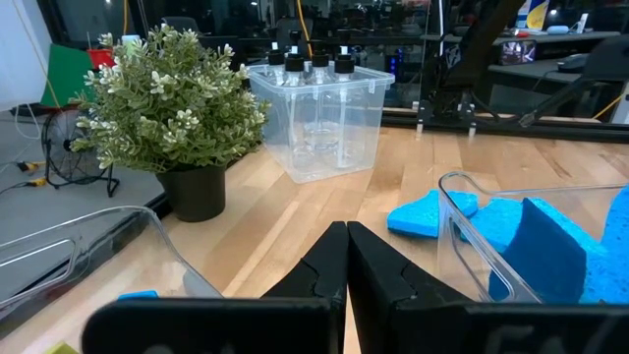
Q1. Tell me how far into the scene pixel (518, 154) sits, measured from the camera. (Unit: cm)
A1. 58.8 cm

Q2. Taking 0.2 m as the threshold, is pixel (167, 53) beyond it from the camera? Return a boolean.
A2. true

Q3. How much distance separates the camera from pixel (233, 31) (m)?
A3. 3.568 m

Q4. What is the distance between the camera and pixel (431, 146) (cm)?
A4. 63.7 cm

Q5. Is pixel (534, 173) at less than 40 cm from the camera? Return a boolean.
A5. false

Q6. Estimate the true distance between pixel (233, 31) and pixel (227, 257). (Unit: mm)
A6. 3771 mm

